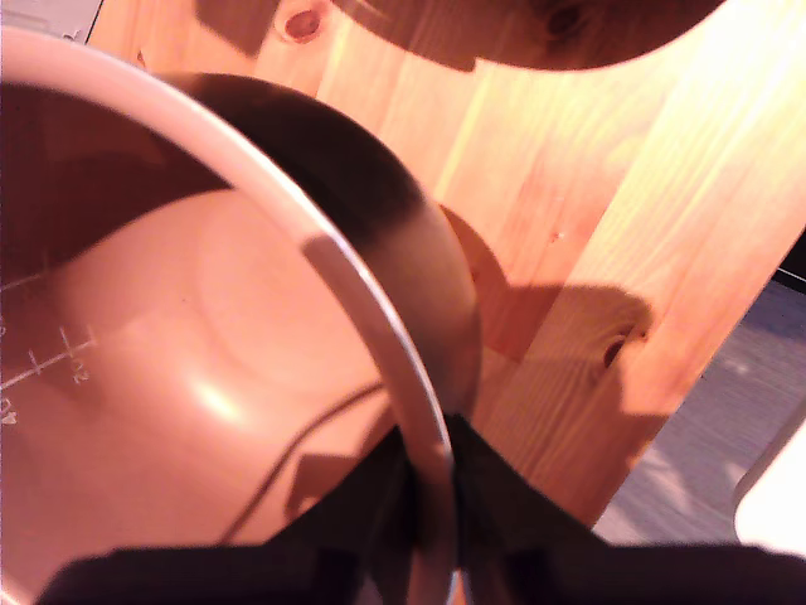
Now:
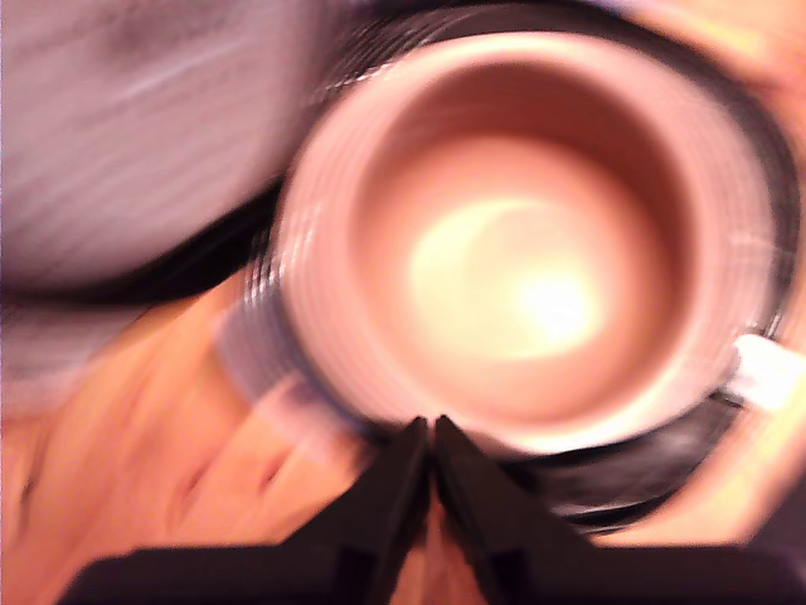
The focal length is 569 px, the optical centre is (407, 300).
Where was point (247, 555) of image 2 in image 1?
on the gripper
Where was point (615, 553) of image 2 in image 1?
on the gripper
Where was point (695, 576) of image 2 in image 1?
on the gripper
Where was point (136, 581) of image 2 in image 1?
on the gripper
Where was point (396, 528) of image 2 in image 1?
on the gripper
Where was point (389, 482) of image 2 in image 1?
on the gripper
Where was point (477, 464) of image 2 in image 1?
on the gripper
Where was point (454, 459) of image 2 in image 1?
on the gripper
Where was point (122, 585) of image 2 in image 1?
on the gripper
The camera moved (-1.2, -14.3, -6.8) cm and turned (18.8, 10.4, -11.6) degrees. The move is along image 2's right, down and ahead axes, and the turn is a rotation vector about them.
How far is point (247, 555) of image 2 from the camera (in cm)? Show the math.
Same point in image 1: it moves with the camera, so can't triangulate
Estimated depth ≈ 5.8 cm
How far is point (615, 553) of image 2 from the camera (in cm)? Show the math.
Same point in image 1: it moves with the camera, so can't triangulate
Estimated depth ≈ 5.6 cm
